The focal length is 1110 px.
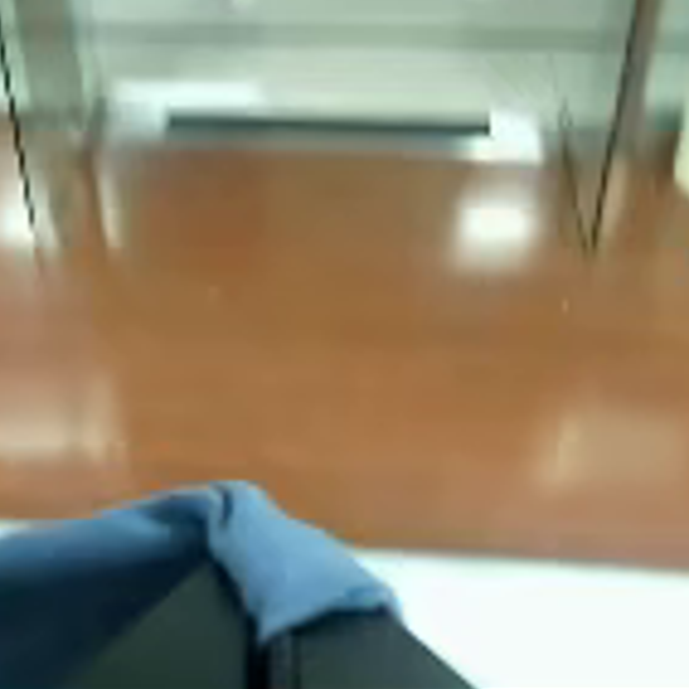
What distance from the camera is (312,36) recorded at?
3.977ft

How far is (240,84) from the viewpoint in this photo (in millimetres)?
1256

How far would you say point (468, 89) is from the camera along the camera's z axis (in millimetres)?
1243

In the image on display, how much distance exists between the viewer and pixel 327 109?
4.155ft

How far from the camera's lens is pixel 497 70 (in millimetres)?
1225

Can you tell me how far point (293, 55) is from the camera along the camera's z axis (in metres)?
1.230

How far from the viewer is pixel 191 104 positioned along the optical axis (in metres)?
1.273

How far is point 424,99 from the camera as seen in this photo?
49.46 inches

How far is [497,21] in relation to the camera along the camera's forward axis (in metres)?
1.183
